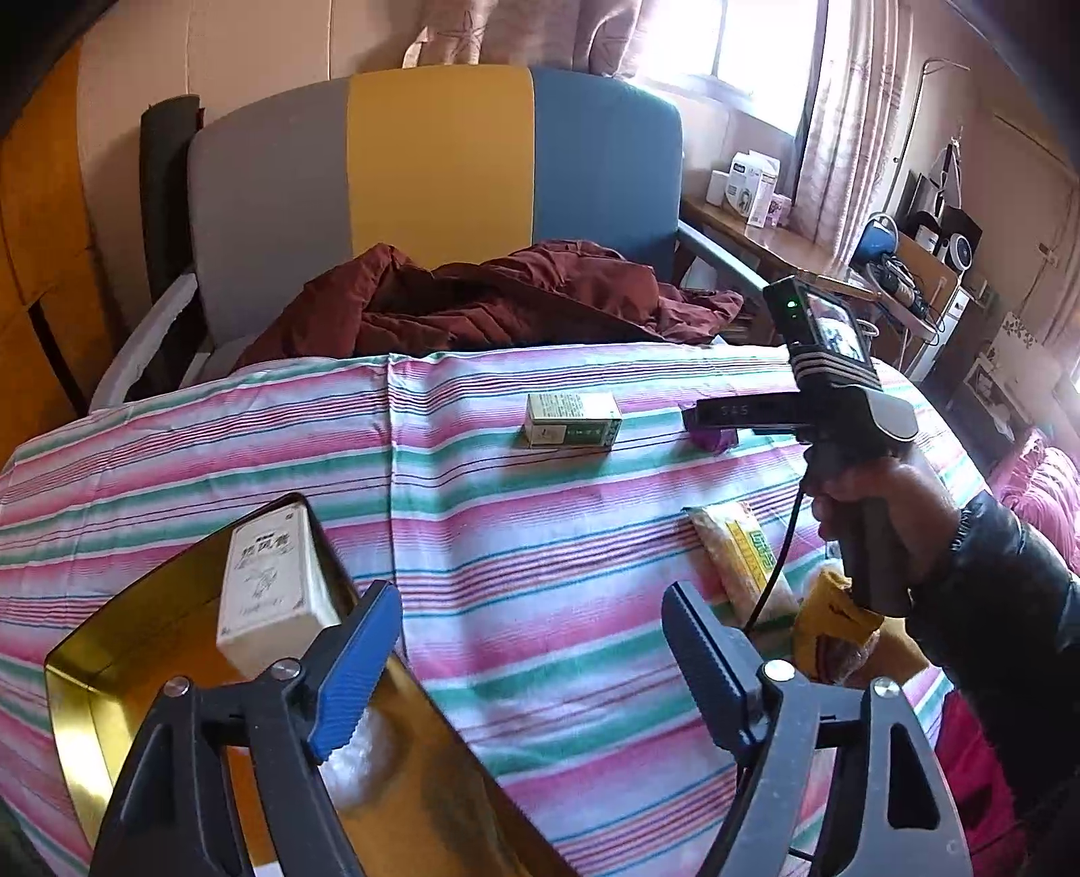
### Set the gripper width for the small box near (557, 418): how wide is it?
40 millimetres

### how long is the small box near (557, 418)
73 millimetres

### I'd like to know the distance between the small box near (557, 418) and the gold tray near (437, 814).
271 millimetres

